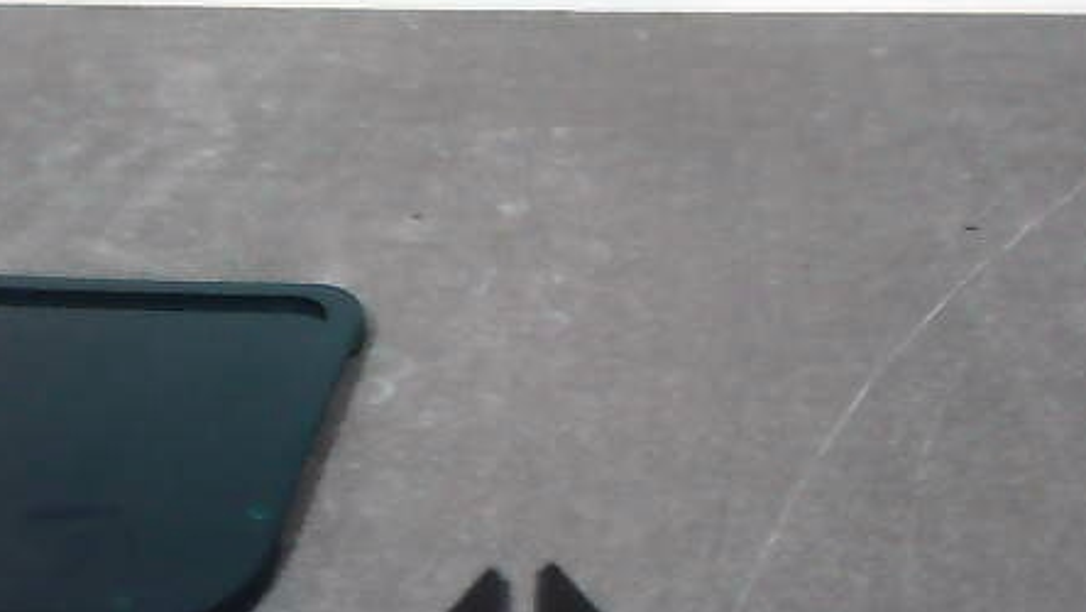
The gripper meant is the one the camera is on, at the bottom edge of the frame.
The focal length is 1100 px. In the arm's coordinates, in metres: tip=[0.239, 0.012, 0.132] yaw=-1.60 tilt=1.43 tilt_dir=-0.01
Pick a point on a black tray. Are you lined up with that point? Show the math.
Black tray: pixel (11, 454)
Where the gripper would land if lowered straight down: below the picture
Error right in the picture ≈ -0.159 m
Error up in the picture ≈ 0.176 m
Picture right, in the arm's axes = (cos(yaw), sin(yaw)) = (cos(-1.60), sin(-1.60)) = (-0.029, -1.000)
Picture up, in the arm's axes = (-sin(yaw), cos(yaw)) = (1.000, -0.029)
Move = error right * picture right + error up * picture up = -0.159 * (-0.029, -1.000) + 0.176 * (1.000, -0.029) = (0.181, 0.154) m
Target = tip + move = (0.239, 0.012) + (0.181, 0.154) = (0.420, 0.166) m
Length of the move = sqrt(0.181^2 + 0.154^2) = 0.238 m
Lined up (within 0.02 m)? 0.238 >= 0.02, so no
